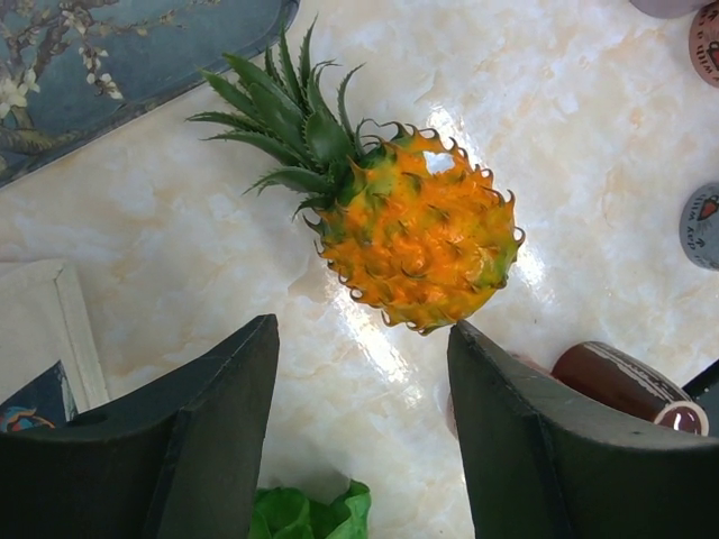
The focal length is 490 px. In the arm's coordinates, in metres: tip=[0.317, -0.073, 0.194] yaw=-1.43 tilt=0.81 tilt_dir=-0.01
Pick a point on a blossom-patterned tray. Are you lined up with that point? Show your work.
Blossom-patterned tray: at (11, 78)
Where the gripper would land if lowered straight down: (318, 279)
Offset right in the image ≈ -0.175 m
Offset up in the image ≈ 0.120 m
Image right, in the arm's axes = (cos(yaw), sin(yaw)) = (cos(-1.43), sin(-1.43)) = (0.140, -0.990)
Image up, in the arm's axes = (-sin(yaw), cos(yaw)) = (0.990, 0.140)
Move = offset right · image right + offset up · image up = -0.175 · (0.140, -0.990) + 0.120 · (0.990, 0.140) = (0.094, 0.190) m
New position = tip + move = (0.317, -0.073) + (0.094, 0.190) = (0.411, 0.117) m
Distance to move = √(0.094² + 0.190²) = 0.212 m
Lined up (within 0.02 m)? 0.212 ≥ 0.02, so no
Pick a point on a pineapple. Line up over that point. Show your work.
Pineapple: at (415, 225)
Where the gripper would land if lowered straight down: (318, 279)
Offset right in the image ≈ 0.040 m
Offset up in the image ≈ 0.035 m
Image right, in the arm's axes = (cos(yaw), sin(yaw)) = (cos(-1.43), sin(-1.43)) = (0.140, -0.990)
Image up, in the arm's axes = (-sin(yaw), cos(yaw)) = (0.990, 0.140)
Move = offset right · image right + offset up · image up = 0.040 · (0.140, -0.990) + 0.035 · (0.990, 0.140) = (0.040, -0.035) m
New position = tip + move = (0.317, -0.073) + (0.040, -0.035) = (0.357, -0.108) m
Distance to move = √(0.040² + (-0.035)²) = 0.053 m
Lined up already (within 0.02 m)? 0.053 ≥ 0.02, so no
